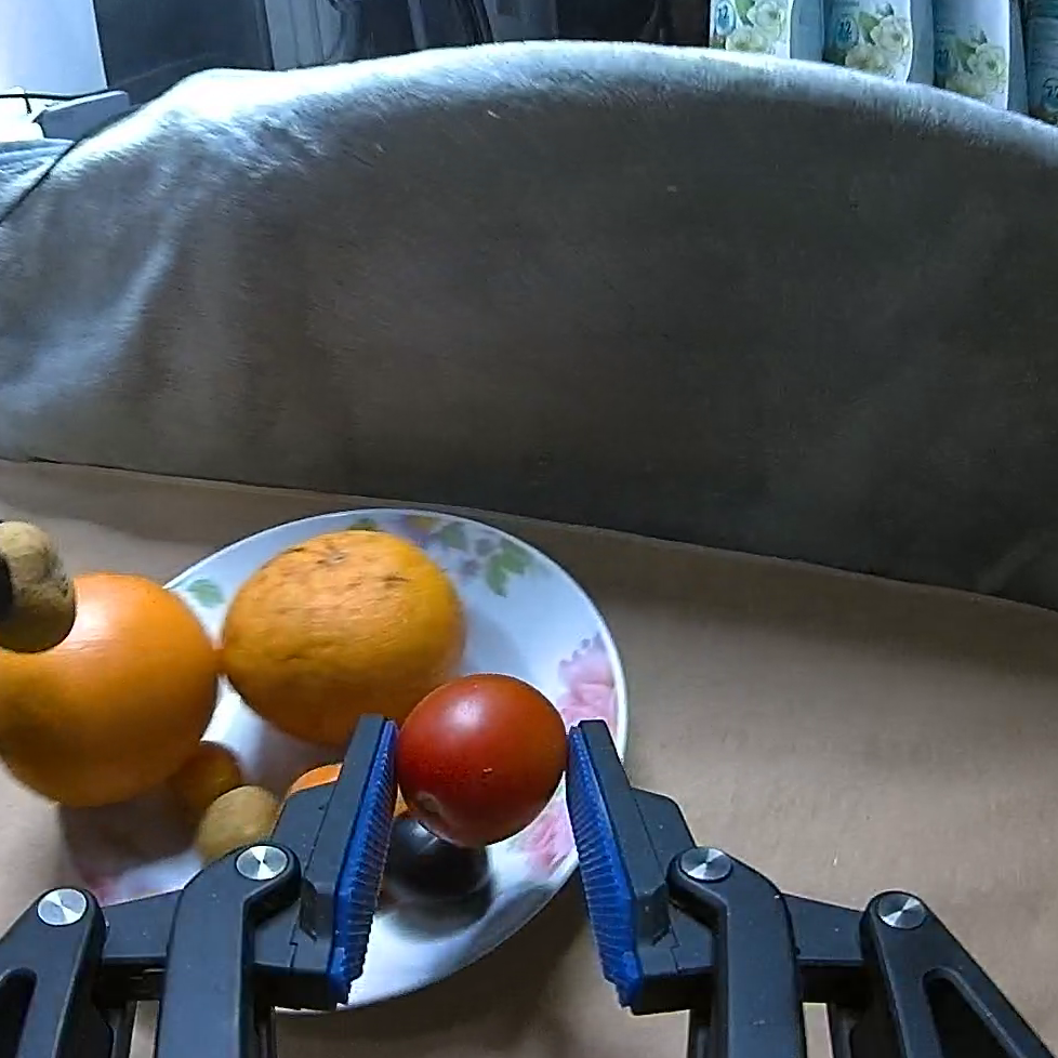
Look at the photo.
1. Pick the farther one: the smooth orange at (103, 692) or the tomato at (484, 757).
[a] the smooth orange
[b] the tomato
[a]
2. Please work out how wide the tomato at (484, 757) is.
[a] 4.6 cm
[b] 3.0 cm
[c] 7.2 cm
[b]
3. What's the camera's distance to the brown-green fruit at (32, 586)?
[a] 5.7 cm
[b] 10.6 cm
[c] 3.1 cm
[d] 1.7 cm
[b]
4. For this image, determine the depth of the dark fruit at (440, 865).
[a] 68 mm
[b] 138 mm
[b]
